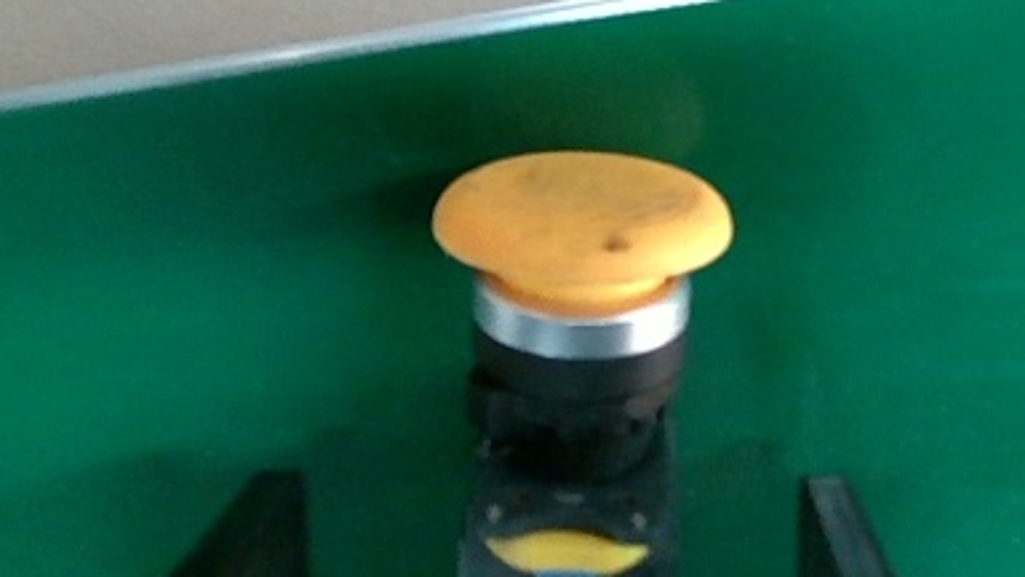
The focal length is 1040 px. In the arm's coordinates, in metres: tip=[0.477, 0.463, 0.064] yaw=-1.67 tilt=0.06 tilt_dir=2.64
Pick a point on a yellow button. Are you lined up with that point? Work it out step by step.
Yellow button: at (583, 233)
Where the gripper would land: (561, 519)
Offset right in the image: about 0.006 m
Offset up in the image: about 0.051 m
Image right, in the arm's axes = (cos(yaw), sin(yaw)) = (cos(-1.67), sin(-1.67)) = (-0.099, -0.995)
Image up, in the arm's axes = (-sin(yaw), cos(yaw)) = (0.995, -0.099)
Move = offset right * image right + offset up * image up = 0.006 * (-0.099, -0.995) + 0.051 * (0.995, -0.099) = (0.050, -0.011) m
New position = tip + move = (0.477, 0.463) + (0.050, -0.011) = (0.527, 0.452) m
Length of the move = sqrt(0.050^2 + (-0.011)^2) = 0.051 m
Lined up (within 0.02 m)? 0.051 >= 0.02, so no
